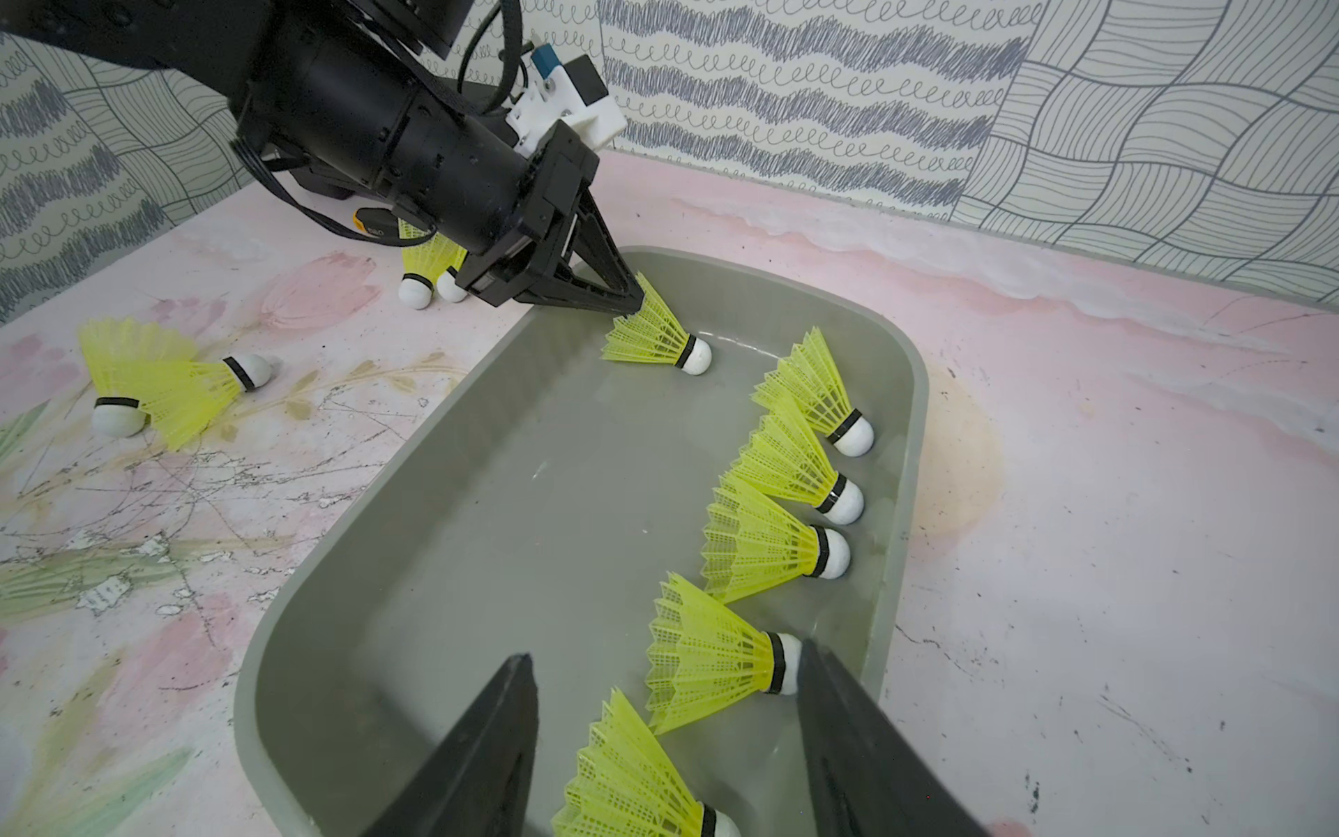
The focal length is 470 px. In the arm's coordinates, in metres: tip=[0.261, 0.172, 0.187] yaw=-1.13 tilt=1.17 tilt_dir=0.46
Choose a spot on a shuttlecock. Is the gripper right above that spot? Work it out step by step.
Shuttlecock: pixel (625, 794)
Spot straight below the gripper: (673, 760)
Offset right in the image ~ -0.019 m
Offset up in the image ~ -0.011 m
Image right, in the arm's axes = (cos(yaw), sin(yaw)) = (cos(-1.13), sin(-1.13)) = (0.427, -0.904)
Image up, in the arm's axes = (-sin(yaw), cos(yaw)) = (0.904, 0.427)
Move = offset right * image right + offset up * image up = -0.019 * (0.427, -0.904) + (-0.011) * (0.904, 0.427) = (-0.018, 0.012) m
Goal = tip + move = (0.261, 0.172) + (-0.018, 0.012) = (0.243, 0.184) m
Length of the move = sqrt((-0.018)**2 + 0.012**2) = 0.022 m
Lined up (within 0.02 m)? 0.022 >= 0.02, so no
